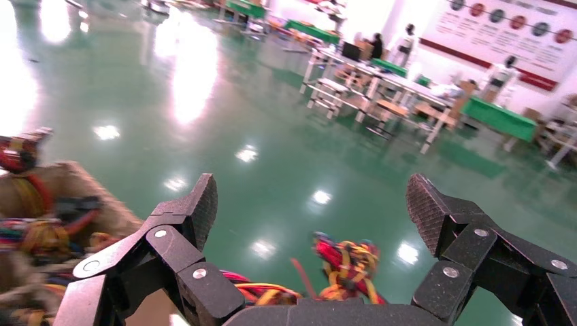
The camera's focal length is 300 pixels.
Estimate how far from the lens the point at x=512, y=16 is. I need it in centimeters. I'd say 508.3 centimeters.
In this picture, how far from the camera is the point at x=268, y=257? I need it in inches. Roughly 65.6 inches.
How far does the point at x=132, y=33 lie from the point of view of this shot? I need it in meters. The camera is 4.110 meters from the point at x=132, y=33.
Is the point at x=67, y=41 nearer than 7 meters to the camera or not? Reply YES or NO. YES
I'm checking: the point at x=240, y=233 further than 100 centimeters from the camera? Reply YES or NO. YES
